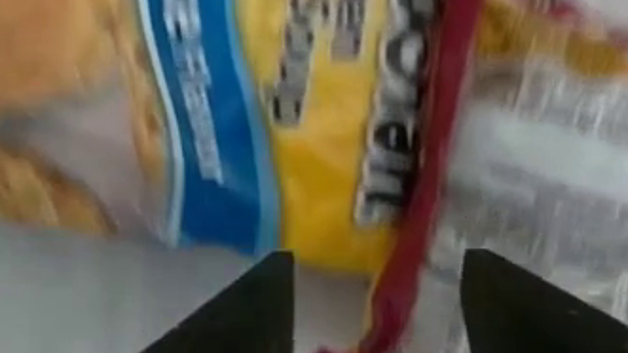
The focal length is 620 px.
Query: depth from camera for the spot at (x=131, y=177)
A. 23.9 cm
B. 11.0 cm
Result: B
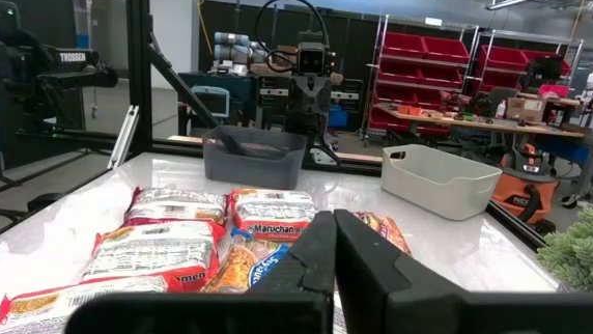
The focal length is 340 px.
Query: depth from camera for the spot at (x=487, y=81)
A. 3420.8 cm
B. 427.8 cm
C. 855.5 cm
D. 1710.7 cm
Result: B
